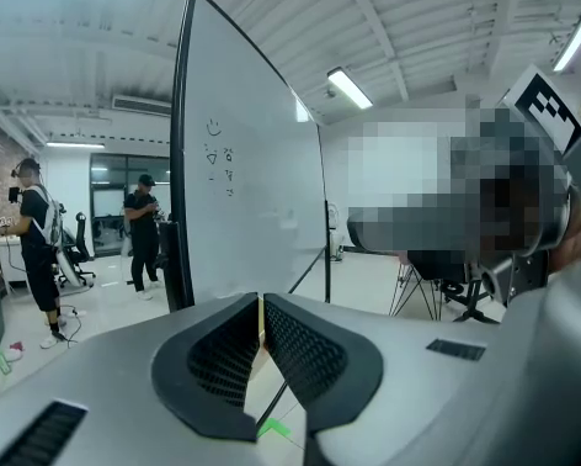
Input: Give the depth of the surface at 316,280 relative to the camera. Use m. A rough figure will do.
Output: 2.74 m.
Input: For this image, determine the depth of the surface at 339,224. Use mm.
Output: That's 3810 mm.
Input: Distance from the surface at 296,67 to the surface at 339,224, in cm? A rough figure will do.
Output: About 293 cm apart.
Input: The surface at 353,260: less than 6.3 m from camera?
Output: yep
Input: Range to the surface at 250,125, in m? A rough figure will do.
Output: Roughly 0.43 m from the viewpoint.
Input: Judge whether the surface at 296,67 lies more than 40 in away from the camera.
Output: yep
